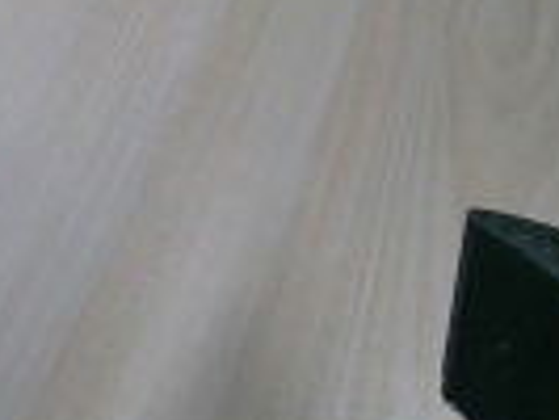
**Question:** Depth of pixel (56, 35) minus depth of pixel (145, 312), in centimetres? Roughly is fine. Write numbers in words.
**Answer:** Three centimetres

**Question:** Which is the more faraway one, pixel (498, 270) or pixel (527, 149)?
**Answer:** Pixel (527, 149)

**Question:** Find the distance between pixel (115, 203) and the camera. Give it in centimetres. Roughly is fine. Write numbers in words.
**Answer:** Eighteen centimetres

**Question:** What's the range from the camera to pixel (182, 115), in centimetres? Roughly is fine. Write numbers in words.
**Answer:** Twenty centimetres

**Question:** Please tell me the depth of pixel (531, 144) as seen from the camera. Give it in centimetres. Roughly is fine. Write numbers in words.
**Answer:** Twenty-one centimetres

